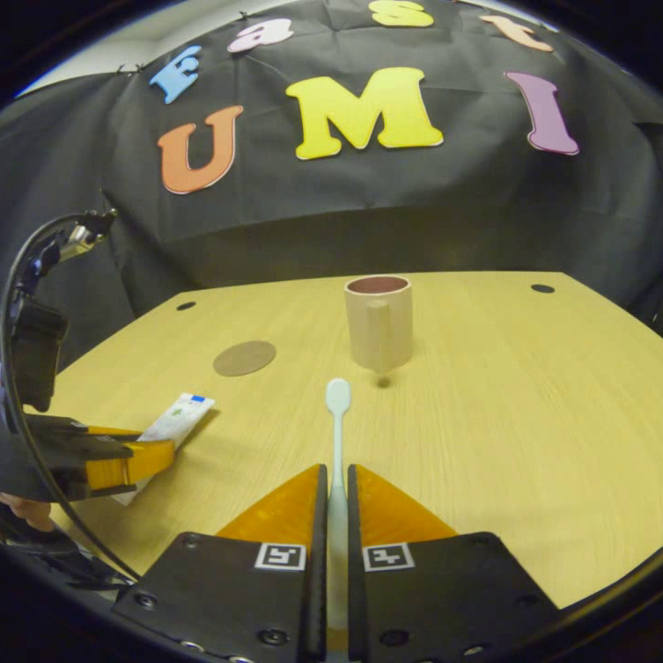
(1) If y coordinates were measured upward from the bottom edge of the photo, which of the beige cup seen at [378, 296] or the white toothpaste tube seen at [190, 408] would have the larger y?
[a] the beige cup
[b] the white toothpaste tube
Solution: [a] the beige cup
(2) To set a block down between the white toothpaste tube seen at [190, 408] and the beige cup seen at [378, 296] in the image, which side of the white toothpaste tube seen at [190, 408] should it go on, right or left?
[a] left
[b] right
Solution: [b] right
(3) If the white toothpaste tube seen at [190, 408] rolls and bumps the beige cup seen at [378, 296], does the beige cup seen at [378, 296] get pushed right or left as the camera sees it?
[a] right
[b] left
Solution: [a] right
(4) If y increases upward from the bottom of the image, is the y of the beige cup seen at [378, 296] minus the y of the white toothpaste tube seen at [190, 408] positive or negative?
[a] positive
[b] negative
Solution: [a] positive
